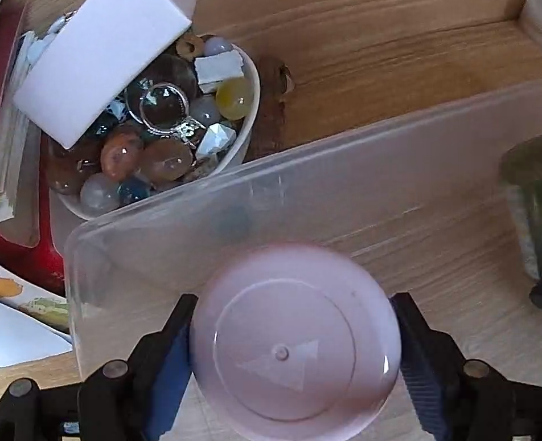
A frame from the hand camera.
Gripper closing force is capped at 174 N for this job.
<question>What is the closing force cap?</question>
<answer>174 N</answer>
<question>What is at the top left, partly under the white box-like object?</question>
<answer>It is a white bowl filled with stones and other small trinkets.</answer>
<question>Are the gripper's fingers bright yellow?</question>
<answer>No, the gripper's fingers are black.</answer>
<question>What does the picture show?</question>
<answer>A black gripper holds a round pale pink object over a translucent plastic bin on a wooden surface, near a bowl of stones and other small items.</answer>
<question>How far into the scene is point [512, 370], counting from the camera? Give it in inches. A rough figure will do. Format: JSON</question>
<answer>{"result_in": 5}</answer>
